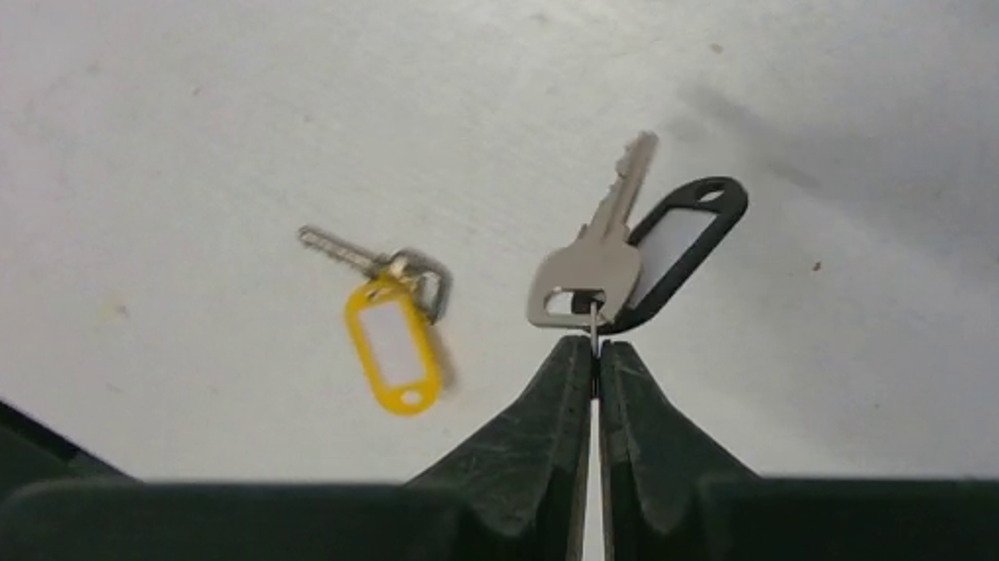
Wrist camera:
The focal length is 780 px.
To help someone find the silver key at pixel <599, 263>, should I tell them to look left of the yellow-tagged key at pixel <381, 312> in the image?
Answer:
No.
Trimming the picture from its left side, which would disappear sooner: the yellow-tagged key at pixel <381, 312> or the silver key at pixel <599, 263>?
Answer:
The yellow-tagged key.
Does `assert z(the silver key at pixel <599, 263>) >= z(the yellow-tagged key at pixel <381, 312>)` pass, with z the distance along the camera's optical axis?
Answer:
No.
